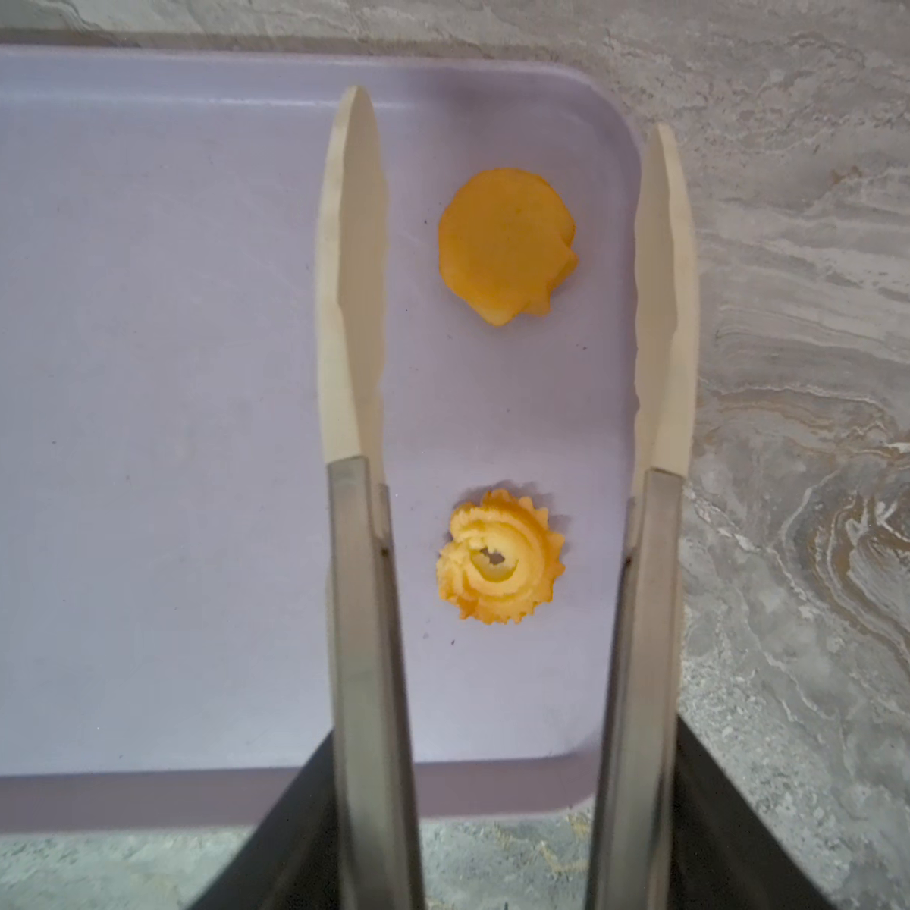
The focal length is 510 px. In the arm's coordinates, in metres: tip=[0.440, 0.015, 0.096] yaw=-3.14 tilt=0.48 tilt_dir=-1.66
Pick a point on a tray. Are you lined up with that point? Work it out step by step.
Tray: pixel (74, 547)
Where the gripper would land: (519, 618)
Offset right in the image ≈ -0.145 m
Offset up in the image ≈ 0.020 m
Image right, in the arm's axes = (cos(yaw), sin(yaw)) = (cos(-3.14), sin(-3.14)) = (-1.000, -0.002)
Image up, in the arm's axes = (-sin(yaw), cos(yaw)) = (0.002, -1.000)
Move = offset right × image right + offset up × image up = -0.145 × (-1.000, -0.002) + 0.020 × (0.002, -1.000) = (0.145, -0.020) m
Target = tip + move = (0.440, 0.015) + (0.145, -0.020) = (0.585, -0.005) m
Distance to move = √(0.145² + (-0.020)²) = 0.146 m
Lined up (within 0.02 m)? 0.146 ≥ 0.02, so no
